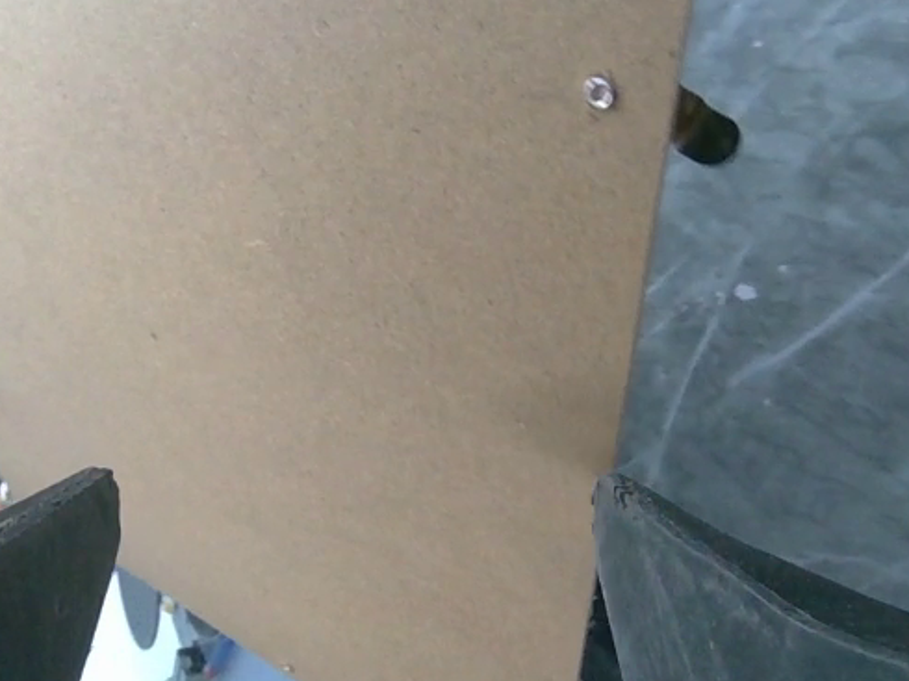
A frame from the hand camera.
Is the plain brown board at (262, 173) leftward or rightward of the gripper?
left
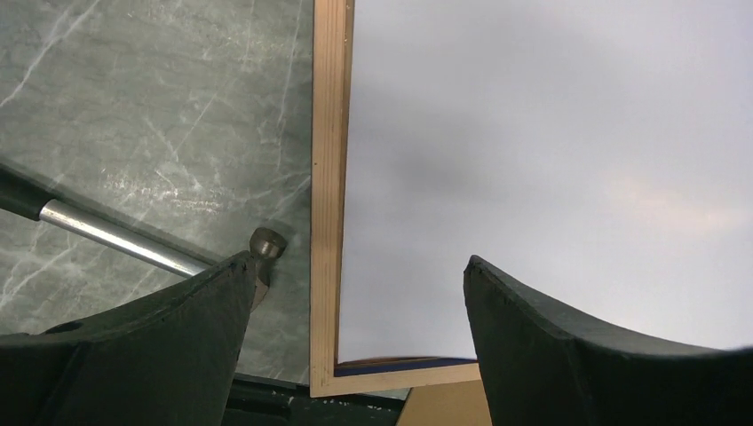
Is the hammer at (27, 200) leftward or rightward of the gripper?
left
